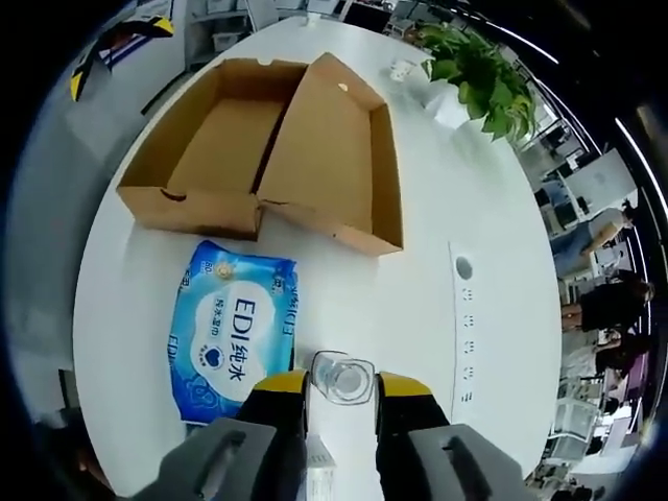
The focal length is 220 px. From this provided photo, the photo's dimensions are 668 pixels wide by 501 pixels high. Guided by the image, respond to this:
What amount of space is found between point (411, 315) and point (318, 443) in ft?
0.633

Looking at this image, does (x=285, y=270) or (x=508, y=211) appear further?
(x=508, y=211)

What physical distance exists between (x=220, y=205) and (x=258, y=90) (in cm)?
29.2

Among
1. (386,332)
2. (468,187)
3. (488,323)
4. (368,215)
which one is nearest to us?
(386,332)

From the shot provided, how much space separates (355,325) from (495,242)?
362 millimetres

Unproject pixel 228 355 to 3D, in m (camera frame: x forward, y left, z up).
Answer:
(0.164, 0.099, -0.075)

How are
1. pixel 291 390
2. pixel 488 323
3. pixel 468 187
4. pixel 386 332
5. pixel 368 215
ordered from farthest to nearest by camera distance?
pixel 468 187 > pixel 488 323 > pixel 368 215 > pixel 386 332 > pixel 291 390

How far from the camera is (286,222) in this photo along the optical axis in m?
0.253

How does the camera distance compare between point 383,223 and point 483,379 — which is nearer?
point 383,223

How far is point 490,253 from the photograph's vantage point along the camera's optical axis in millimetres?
369

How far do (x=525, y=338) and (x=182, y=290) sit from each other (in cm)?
61.8

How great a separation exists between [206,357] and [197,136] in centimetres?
31.3

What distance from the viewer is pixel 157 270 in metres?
0.187

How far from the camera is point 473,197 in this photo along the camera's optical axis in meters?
0.400

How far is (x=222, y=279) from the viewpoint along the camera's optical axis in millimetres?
183

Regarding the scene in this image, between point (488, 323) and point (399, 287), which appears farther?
point (488, 323)

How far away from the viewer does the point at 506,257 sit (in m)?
0.392

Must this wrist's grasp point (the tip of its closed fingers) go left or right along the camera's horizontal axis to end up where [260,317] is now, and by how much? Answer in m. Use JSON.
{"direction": "left", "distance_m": 0.084}

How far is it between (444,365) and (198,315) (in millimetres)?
309

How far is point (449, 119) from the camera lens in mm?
447

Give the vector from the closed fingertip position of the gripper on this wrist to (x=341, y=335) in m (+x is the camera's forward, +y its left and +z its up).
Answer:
(0.111, 0.011, -0.018)

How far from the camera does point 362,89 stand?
29.1 centimetres

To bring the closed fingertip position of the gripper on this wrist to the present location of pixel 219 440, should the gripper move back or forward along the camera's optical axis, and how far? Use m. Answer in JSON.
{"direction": "back", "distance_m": 0.084}

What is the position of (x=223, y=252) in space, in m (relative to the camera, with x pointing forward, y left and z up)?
(0.182, 0.109, 0.016)

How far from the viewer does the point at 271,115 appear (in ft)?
0.953

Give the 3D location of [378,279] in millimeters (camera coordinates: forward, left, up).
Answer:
(271, -45, -12)

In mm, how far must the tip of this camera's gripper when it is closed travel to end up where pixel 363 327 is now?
123
